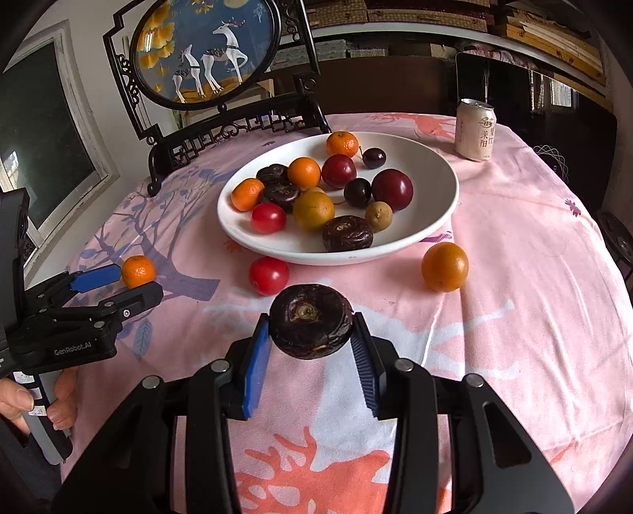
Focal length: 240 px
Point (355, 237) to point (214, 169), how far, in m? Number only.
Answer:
0.337
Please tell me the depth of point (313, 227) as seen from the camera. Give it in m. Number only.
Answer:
0.206
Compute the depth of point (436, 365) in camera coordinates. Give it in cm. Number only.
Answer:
12.9
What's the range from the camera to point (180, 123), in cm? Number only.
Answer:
121.2
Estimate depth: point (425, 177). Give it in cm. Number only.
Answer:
24.6
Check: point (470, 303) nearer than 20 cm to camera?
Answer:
Yes.
